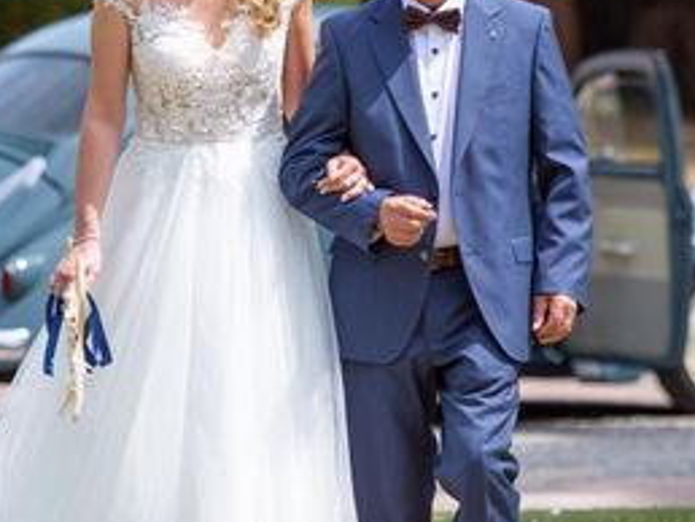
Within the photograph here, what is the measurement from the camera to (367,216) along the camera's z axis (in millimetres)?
13785

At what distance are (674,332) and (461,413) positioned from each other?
10.5 metres

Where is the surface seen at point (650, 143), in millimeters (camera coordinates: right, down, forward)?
(1210, -468, 24337)

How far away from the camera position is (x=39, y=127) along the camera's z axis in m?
24.6

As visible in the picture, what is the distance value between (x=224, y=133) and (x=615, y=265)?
10.0 m

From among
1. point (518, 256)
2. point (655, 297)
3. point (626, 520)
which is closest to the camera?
point (518, 256)

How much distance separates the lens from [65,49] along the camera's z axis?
25369mm

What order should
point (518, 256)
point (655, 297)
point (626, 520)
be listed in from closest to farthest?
point (518, 256), point (626, 520), point (655, 297)

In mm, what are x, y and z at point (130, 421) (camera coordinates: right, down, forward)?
(-505, 373, 14189)

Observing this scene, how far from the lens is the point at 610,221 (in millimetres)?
24514

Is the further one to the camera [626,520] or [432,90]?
[626,520]

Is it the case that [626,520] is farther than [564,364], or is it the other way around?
[564,364]

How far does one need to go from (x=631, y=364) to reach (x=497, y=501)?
35.3 feet

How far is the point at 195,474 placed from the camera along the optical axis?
14050 millimetres

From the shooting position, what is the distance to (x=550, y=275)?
14.0 meters

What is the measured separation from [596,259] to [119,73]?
1028 cm

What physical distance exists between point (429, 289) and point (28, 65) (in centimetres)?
1156

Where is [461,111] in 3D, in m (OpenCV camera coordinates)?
(0.26, -0.34, 14.00)

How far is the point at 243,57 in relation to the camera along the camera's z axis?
14.4 meters

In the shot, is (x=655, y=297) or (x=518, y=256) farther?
(x=655, y=297)

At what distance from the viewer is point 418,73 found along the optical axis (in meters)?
14.1

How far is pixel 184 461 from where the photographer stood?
14.1m

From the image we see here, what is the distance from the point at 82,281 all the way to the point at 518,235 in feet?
3.38
